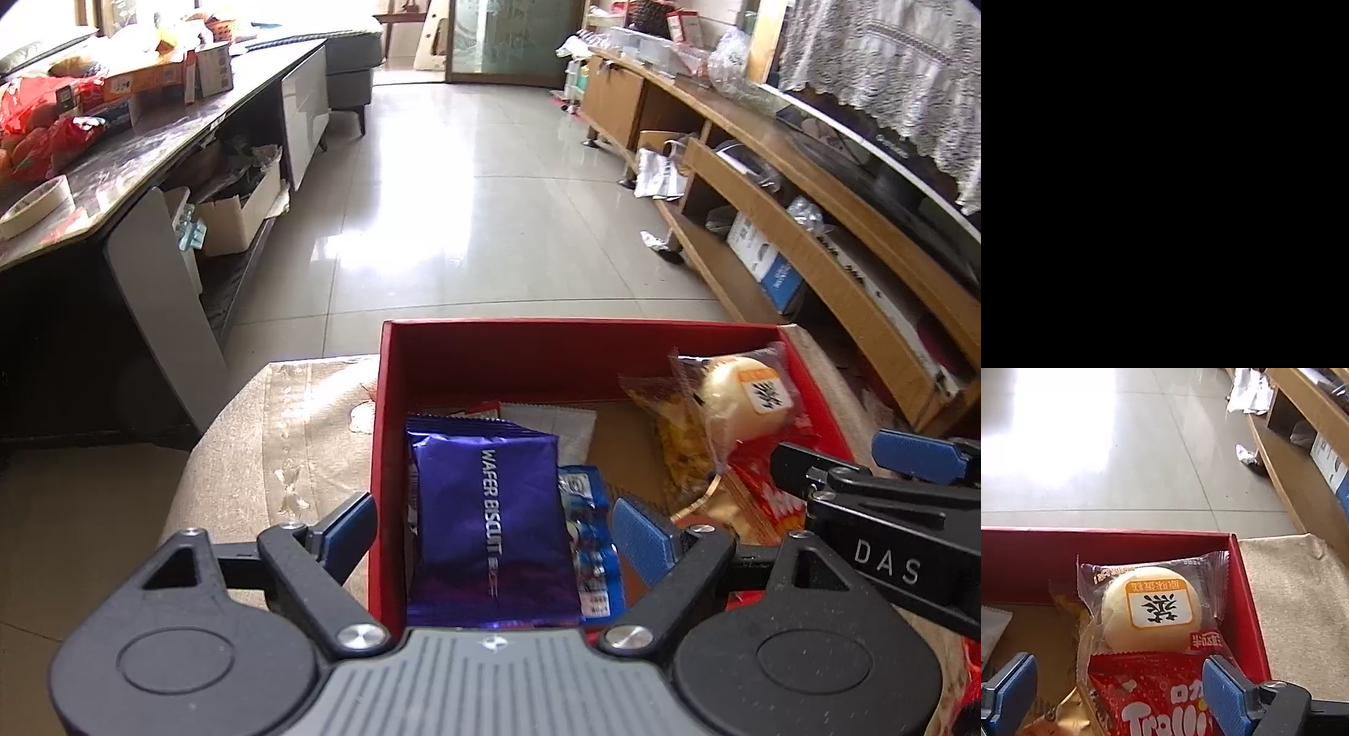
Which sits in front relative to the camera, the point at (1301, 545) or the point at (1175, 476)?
the point at (1301, 545)

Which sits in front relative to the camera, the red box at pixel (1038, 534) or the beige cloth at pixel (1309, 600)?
the red box

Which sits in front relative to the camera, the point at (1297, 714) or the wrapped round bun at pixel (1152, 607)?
the point at (1297, 714)

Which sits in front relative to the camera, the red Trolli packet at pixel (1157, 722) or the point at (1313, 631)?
the red Trolli packet at pixel (1157, 722)

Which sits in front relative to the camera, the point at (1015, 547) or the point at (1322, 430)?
the point at (1015, 547)

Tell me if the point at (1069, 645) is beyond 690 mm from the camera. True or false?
false

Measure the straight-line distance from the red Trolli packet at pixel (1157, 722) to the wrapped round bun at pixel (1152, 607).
62 mm

